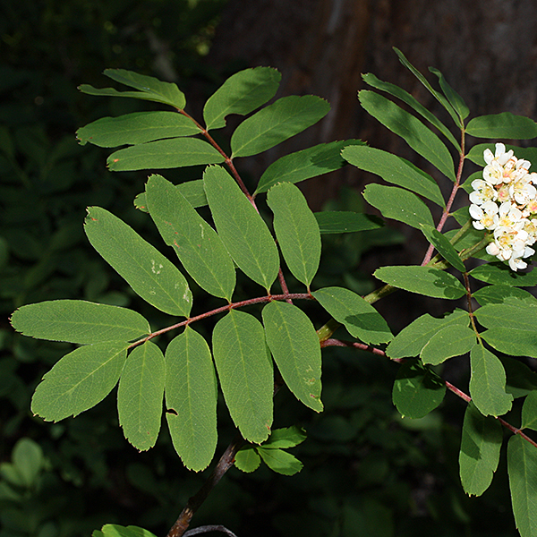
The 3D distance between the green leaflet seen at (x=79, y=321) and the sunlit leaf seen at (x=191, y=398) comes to 0.040 metres.
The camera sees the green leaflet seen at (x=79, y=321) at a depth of 0.235 metres.
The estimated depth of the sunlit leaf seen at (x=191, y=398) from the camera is 0.231 metres.
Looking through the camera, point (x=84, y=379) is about 0.230 metres away.
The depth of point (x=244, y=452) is 0.257 metres.
